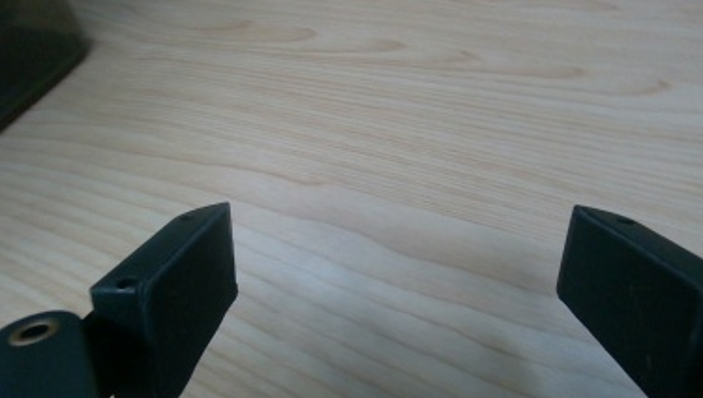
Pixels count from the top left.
From where the picture was taken, point (448, 91) is about 0.184 m away.
The 3D distance between point (546, 141) and point (362, 137) comes to 0.073 m.
The distance separating point (105, 34) and point (448, 91) is roughly 0.208 m.
The range from the camera to point (546, 141) is 0.160 m.
